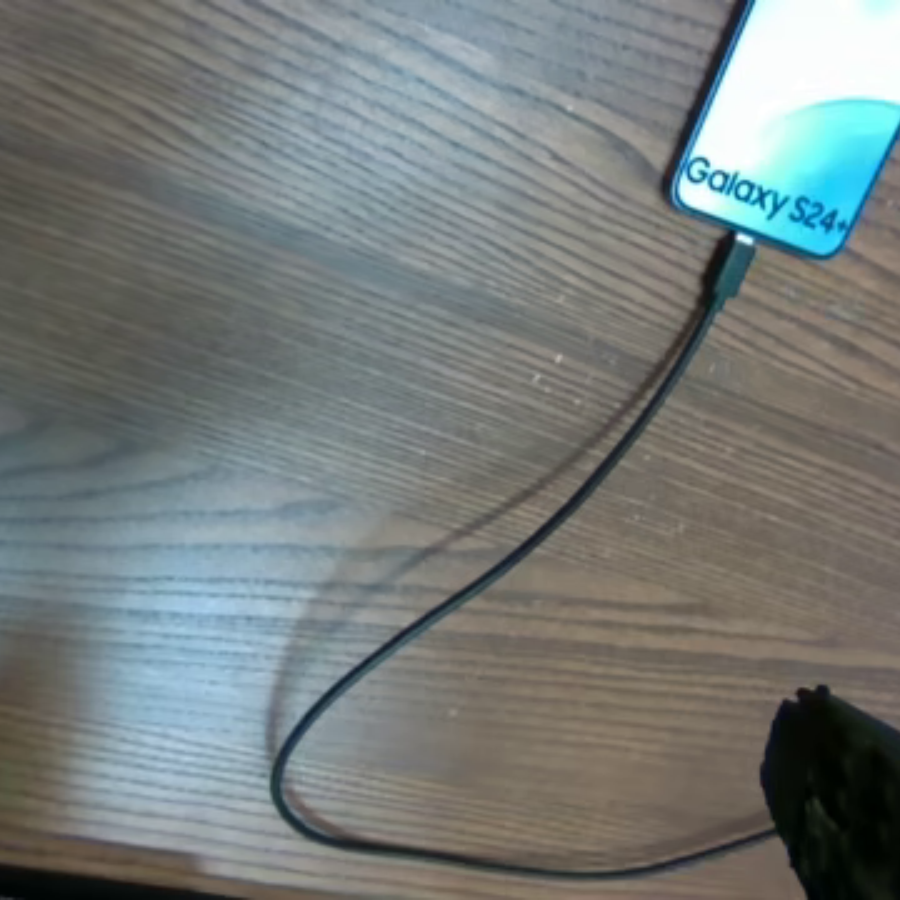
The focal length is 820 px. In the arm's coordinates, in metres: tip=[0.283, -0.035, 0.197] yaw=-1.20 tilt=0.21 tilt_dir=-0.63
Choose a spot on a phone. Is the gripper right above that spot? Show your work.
Phone: at (826, 66)
Where the gripper would land: (243, 350)
Offset right in the image ≈ 0.197 m
Offset up in the image ≈ 0.096 m
Image right, in the arm's axes = (cos(yaw), sin(yaw)) = (cos(-1.20), sin(-1.20)) = (0.362, -0.932)
Image up, in the arm's axes = (-sin(yaw), cos(yaw)) = (0.932, 0.362)
Move = offset right · image right + offset up · image up = 0.197 · (0.362, -0.932) + 0.096 · (0.932, 0.362) = (0.161, -0.149) m
New position = tip + move = (0.283, -0.035) + (0.161, -0.149) = (0.444, -0.184) m
Length of the move = √(0.161² + (-0.149)²) = 0.219 m
Lined up (within 0.02 m)? 0.219 ≥ 0.02, so no
